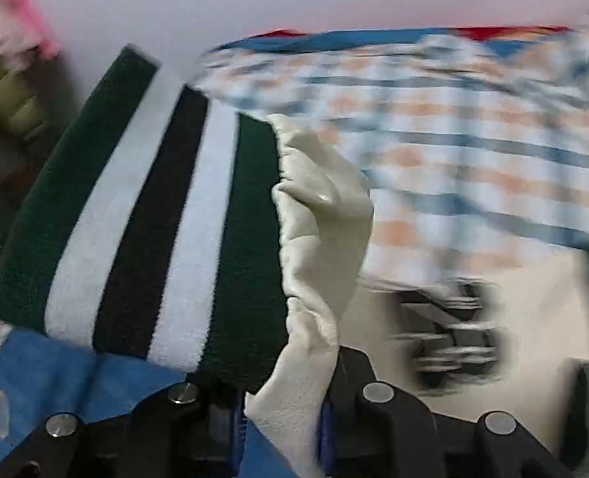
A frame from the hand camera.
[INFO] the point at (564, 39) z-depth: 19.7 inches
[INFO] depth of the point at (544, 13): 25.1 inches
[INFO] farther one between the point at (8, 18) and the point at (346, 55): The point at (8, 18)
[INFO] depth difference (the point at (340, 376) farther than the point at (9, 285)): 0.9 inches
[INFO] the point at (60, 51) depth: 44.3 inches
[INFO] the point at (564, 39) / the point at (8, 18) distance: 56.9 inches
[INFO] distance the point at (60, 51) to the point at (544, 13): 57.8 inches
